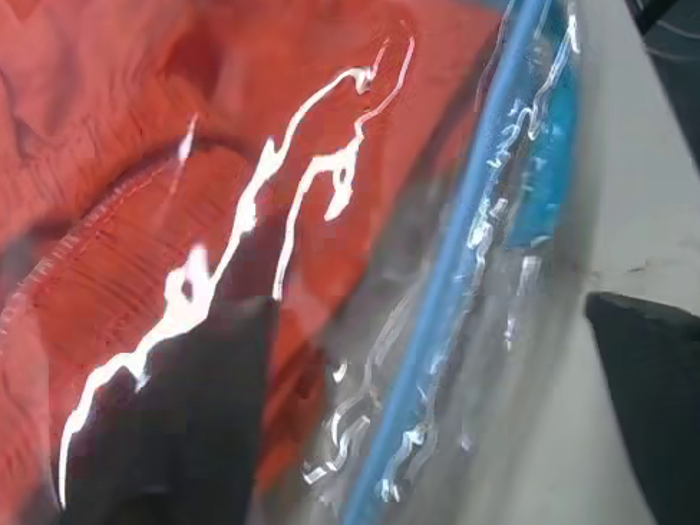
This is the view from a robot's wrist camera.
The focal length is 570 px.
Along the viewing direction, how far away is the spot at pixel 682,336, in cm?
7.5 centimetres.

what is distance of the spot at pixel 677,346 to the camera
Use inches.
2.9 inches from the camera.

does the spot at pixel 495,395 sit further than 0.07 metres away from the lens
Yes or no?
yes

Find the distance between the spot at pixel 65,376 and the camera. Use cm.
Its depth is about 12.0 centimetres.

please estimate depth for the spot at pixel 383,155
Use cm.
Its depth is about 12.6 centimetres.

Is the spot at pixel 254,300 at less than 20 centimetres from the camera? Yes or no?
yes

